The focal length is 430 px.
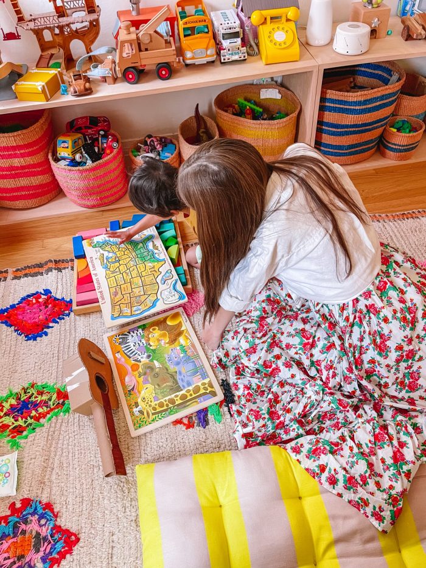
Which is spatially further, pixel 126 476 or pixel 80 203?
pixel 80 203

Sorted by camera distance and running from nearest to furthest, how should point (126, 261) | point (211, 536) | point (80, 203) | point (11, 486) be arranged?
point (211, 536) → point (11, 486) → point (126, 261) → point (80, 203)

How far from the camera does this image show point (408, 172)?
180cm

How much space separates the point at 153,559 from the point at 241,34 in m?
1.56

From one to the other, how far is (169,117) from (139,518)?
155 centimetres

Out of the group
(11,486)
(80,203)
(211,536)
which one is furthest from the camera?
(80,203)

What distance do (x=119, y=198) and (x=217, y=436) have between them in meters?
1.07

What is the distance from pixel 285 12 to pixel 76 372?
4.43 ft

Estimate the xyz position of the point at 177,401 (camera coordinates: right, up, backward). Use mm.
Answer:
(-99, -326, -1196)

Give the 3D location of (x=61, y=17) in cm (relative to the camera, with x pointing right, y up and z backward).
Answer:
(-50, 89, -144)

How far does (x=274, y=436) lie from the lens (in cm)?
109

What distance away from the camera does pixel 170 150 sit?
5.71 ft

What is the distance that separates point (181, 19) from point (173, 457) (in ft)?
4.64

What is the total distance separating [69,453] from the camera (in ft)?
3.74

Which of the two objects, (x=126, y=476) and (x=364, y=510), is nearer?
(x=364, y=510)

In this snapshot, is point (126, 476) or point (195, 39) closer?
point (126, 476)

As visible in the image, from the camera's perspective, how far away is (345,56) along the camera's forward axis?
1478 millimetres

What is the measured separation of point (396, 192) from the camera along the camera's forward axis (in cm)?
173

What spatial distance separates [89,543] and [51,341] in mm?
599

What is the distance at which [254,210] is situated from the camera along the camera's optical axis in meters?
0.87

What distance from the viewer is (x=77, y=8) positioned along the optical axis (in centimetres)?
145

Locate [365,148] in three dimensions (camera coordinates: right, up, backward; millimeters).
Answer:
(624, 556, -1763)

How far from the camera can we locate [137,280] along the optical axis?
55.4 inches
